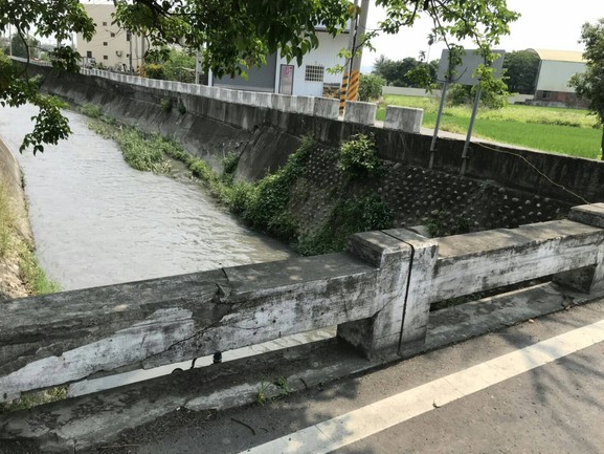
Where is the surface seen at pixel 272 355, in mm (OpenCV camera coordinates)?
(-181, 794, 3007)

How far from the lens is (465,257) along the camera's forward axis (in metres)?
3.25

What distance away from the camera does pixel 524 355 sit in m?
3.25

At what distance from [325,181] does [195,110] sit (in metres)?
12.1

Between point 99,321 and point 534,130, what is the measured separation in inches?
819

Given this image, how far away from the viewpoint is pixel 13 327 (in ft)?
6.48

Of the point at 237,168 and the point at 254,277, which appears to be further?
the point at 237,168

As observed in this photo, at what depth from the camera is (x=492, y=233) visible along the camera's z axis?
3.81 metres

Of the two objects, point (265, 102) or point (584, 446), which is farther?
point (265, 102)

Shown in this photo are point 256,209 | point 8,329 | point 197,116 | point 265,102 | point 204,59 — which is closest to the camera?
point 8,329

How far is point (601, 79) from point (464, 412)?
36.2 ft

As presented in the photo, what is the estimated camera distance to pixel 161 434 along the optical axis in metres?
2.29

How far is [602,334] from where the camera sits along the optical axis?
11.8 ft

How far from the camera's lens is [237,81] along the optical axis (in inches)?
1304

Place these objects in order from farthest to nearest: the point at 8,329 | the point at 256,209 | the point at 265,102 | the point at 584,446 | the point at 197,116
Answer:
the point at 197,116, the point at 265,102, the point at 256,209, the point at 584,446, the point at 8,329

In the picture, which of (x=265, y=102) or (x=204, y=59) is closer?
(x=204, y=59)

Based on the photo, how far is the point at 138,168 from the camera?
57.0ft

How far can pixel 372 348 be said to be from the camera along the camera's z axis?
2978 millimetres

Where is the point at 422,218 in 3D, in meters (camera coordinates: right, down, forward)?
(2.06, -0.14, 8.35)

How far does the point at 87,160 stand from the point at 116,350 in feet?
59.5

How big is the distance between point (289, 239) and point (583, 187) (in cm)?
580

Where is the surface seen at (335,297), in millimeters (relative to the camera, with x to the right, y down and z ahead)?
(188, 394, 2737)

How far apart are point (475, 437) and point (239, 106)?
1583 cm
